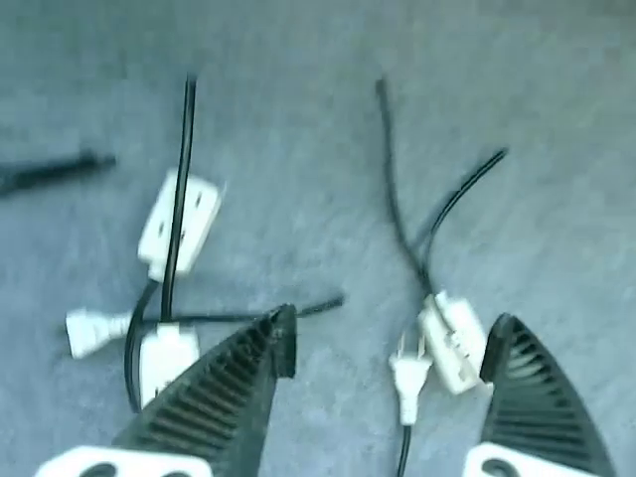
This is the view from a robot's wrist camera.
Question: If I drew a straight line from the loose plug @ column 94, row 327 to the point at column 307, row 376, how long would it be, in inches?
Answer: about 4.9 in

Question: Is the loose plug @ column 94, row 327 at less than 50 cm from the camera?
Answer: yep

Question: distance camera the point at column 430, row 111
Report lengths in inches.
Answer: about 10.3 in

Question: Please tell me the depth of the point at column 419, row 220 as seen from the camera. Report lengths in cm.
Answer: about 26.8 cm

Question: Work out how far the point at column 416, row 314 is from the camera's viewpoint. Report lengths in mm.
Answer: about 273 mm

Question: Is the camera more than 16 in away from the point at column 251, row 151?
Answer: nope

